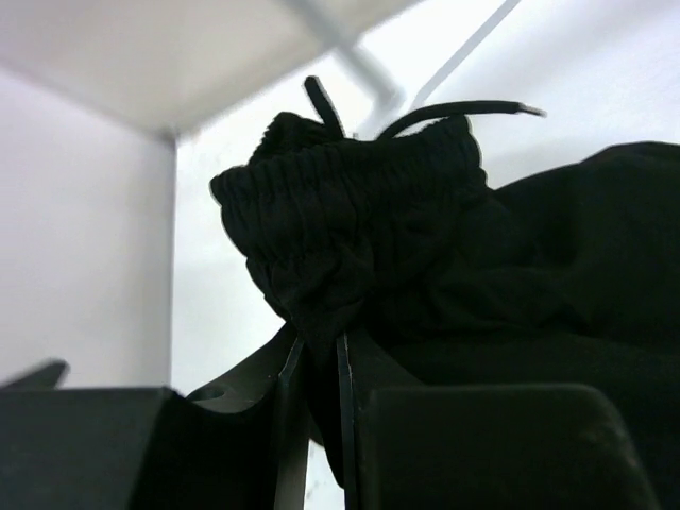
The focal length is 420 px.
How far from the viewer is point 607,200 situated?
0.254 meters

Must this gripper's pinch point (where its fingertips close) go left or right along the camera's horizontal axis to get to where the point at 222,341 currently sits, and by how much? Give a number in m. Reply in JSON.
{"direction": "left", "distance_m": 0.165}

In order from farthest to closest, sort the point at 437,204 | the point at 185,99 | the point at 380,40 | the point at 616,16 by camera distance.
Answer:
the point at 185,99 > the point at 380,40 > the point at 616,16 > the point at 437,204

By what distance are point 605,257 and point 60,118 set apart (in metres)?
0.746

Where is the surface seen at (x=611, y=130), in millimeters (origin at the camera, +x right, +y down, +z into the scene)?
(245, -116, 378)

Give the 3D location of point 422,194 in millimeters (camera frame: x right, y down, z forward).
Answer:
(29, -23, 151)

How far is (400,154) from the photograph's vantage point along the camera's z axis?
14.1cm

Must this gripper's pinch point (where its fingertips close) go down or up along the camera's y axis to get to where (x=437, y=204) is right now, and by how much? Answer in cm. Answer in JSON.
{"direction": "up", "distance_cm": 3.9}

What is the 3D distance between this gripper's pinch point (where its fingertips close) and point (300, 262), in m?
0.038

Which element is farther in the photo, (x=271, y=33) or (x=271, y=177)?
(x=271, y=33)

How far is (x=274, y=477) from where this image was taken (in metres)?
0.070

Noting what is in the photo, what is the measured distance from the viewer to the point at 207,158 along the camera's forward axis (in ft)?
2.266

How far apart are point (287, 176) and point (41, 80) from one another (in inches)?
28.46

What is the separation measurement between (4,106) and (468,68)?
0.624 metres

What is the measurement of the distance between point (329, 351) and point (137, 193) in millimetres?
738

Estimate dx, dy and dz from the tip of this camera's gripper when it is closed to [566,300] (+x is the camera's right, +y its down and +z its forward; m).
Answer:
(0.134, 0.005, 0.090)

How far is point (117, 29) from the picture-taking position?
1.981 ft

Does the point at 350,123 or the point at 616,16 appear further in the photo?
the point at 350,123

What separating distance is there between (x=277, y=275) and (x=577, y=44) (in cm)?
43.9

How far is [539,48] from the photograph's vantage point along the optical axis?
16.76 inches

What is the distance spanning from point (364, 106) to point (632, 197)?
0.355 m

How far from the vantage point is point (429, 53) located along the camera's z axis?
19.38 inches

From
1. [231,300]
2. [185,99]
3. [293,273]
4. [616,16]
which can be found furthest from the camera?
[185,99]

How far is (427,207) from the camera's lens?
155 mm

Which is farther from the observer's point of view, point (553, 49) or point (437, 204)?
point (553, 49)

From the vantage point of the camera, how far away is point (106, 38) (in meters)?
0.621

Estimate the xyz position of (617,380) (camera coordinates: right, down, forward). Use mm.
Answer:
(156, 69, 235)
